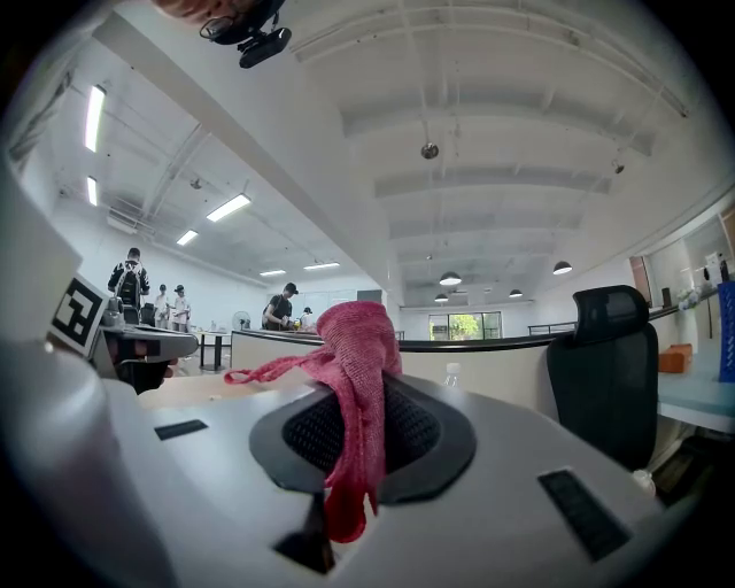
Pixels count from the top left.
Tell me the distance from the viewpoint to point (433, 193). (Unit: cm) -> 299.1 centimeters
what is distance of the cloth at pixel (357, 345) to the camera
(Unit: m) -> 0.097 meters
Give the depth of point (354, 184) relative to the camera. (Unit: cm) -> 230.7 centimeters
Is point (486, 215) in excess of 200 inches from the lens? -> No
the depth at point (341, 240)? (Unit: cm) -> 219.0 centimeters
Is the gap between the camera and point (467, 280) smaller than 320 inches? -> Yes
